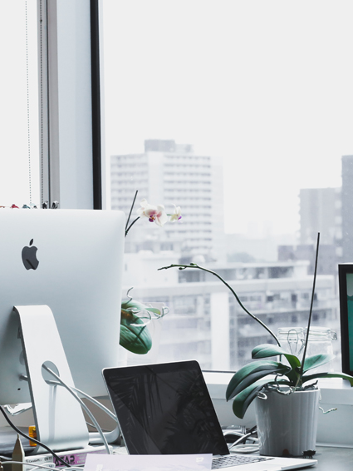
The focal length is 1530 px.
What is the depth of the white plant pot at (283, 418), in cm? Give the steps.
Edges: (294, 391), (293, 456)
True span ≈ 14.5 cm
Apparent span = √((294 - 293)² + (456 - 391)²) = 65 px
Depth = focal length · true span / apparent span = 1530 · 14.5 / 65 = 341.3 cm
